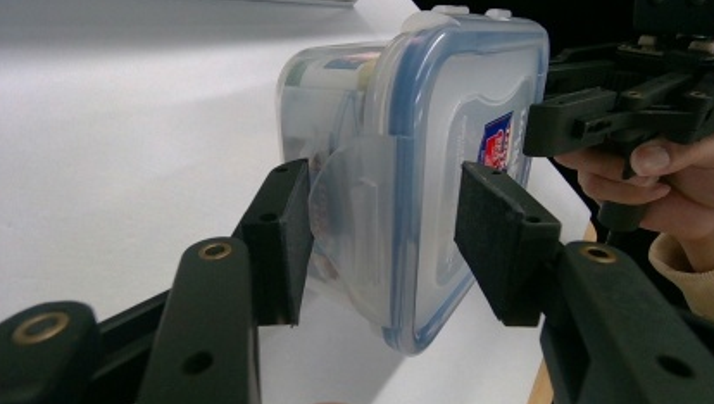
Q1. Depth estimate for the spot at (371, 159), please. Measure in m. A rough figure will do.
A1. About 0.10 meters

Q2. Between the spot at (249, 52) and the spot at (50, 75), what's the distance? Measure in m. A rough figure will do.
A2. About 0.11 meters

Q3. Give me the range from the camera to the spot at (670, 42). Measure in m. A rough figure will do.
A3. About 0.20 meters

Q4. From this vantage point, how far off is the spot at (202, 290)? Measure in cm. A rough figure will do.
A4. About 6 centimeters

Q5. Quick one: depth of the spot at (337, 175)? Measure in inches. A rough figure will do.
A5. About 4 inches

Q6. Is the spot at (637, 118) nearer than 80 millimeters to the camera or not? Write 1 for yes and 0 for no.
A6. 0

